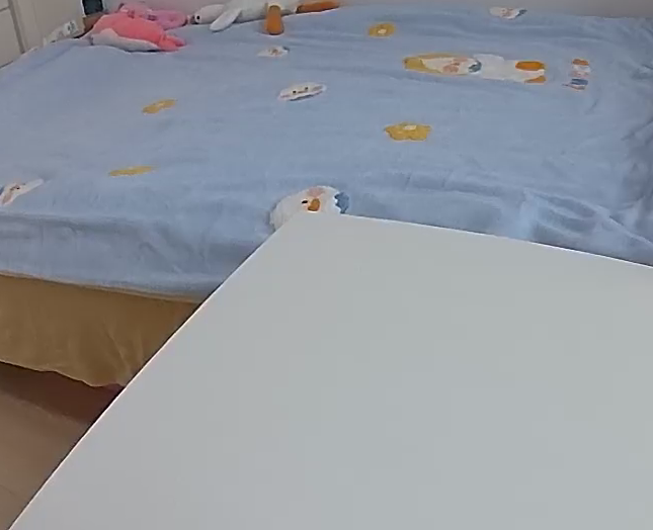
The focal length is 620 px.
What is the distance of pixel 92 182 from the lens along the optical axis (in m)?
0.803

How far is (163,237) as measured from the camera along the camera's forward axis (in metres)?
0.680

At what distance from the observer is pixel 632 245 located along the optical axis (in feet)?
1.521

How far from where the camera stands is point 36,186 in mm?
869

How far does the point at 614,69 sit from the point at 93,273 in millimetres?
970

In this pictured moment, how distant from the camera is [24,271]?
78.5 cm

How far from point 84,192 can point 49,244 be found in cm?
8.1

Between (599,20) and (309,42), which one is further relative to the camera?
(309,42)

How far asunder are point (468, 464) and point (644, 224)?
33.8 cm

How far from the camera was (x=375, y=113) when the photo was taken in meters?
0.947

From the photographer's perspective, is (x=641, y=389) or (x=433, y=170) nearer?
(x=641, y=389)

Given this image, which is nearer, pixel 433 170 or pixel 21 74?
pixel 433 170

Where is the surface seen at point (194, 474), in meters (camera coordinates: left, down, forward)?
(0.068, 0.102, 0.296)

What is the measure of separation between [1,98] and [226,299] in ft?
4.345

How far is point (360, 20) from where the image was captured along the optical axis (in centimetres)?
150.9

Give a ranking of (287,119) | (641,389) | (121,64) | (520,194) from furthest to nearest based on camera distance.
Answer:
(121,64)
(287,119)
(520,194)
(641,389)

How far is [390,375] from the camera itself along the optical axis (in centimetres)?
33.7

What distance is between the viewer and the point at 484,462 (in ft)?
0.905

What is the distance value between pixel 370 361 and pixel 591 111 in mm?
721

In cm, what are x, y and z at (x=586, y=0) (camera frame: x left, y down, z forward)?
(-58.9, -67.4, 132.5)

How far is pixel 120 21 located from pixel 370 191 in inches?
57.16

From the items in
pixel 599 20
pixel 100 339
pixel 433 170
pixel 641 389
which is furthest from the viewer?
pixel 599 20

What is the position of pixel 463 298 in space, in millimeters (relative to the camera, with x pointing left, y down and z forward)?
(-85, 20, 386)
